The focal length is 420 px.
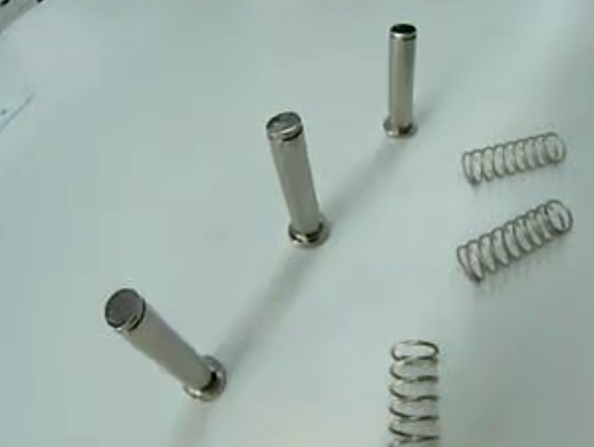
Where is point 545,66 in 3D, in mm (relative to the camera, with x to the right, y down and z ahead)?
(159, -116, 237)

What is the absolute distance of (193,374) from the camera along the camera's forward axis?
132mm

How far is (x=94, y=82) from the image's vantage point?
0.326 metres

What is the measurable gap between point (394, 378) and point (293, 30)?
10.53 inches

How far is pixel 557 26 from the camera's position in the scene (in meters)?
0.278

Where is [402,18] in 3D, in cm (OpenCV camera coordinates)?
(7.1, -16.3, 29.4)

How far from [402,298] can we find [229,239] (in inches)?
3.13

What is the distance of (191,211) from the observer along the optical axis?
0.200 metres

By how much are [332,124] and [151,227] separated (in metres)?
0.106

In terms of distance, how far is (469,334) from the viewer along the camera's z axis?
0.137 metres

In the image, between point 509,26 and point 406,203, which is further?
point 509,26

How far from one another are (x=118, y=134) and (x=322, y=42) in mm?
151

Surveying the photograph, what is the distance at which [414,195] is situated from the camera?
0.181 m

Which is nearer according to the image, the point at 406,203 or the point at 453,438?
the point at 453,438

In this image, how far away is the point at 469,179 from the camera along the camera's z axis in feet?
0.596

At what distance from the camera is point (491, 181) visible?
17.9 centimetres

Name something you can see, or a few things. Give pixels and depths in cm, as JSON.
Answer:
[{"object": "spring", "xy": [414, 410], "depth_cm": 12.5}]

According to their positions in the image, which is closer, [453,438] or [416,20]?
[453,438]
